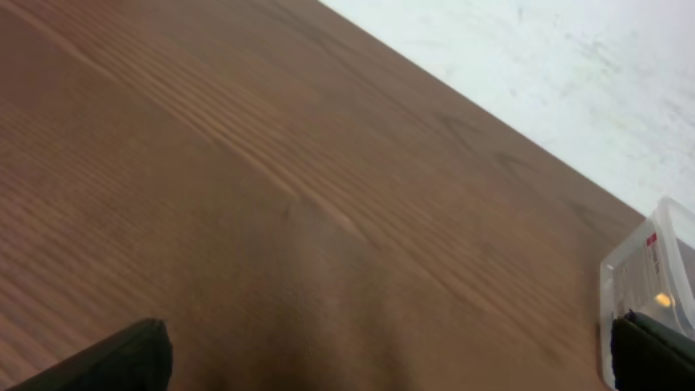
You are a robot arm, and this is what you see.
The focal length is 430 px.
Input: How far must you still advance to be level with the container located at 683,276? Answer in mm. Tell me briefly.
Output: 185 millimetres more.
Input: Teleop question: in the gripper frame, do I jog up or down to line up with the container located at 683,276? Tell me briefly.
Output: It's down in the gripper's frame.
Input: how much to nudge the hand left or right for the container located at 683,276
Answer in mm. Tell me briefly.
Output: Close to 206 millimetres right.
